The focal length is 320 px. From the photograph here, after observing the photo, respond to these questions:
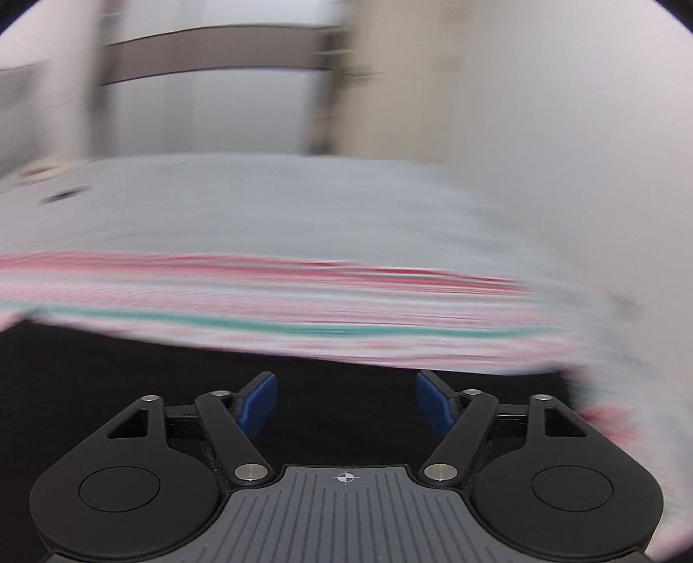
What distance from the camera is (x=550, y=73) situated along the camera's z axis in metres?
1.065

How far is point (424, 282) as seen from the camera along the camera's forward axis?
1.460 feet

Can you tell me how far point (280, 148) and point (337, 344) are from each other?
1672 millimetres

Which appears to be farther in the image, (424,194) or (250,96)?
(250,96)

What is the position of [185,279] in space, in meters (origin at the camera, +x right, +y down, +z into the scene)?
(-0.207, -0.025, 0.374)

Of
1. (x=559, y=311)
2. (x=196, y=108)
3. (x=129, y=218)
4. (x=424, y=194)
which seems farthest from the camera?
(x=196, y=108)

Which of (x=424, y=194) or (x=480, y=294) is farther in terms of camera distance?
(x=424, y=194)

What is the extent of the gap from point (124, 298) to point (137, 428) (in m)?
0.335

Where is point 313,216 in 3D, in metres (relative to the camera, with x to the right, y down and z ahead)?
(-0.066, -0.156, 0.595)

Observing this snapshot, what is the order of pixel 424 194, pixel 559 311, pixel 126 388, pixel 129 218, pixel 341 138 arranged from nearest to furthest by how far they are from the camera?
pixel 126 388 → pixel 559 311 → pixel 129 218 → pixel 424 194 → pixel 341 138

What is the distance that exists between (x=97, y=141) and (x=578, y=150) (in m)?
2.735

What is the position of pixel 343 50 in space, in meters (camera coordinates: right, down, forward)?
(-0.030, -1.370, 1.395)

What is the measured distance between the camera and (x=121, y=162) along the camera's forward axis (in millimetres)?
1012

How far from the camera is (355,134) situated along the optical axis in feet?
6.558

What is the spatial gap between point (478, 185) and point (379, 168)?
994 millimetres

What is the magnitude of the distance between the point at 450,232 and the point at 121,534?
0.668 m

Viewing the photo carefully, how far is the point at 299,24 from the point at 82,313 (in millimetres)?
1808

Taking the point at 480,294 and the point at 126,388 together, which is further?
the point at 480,294

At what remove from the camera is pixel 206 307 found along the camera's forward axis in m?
0.336

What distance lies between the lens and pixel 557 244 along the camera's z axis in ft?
4.020

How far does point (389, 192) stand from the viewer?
31.46 inches

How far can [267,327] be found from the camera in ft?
1.056

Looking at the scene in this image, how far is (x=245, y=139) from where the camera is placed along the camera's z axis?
1.619 m
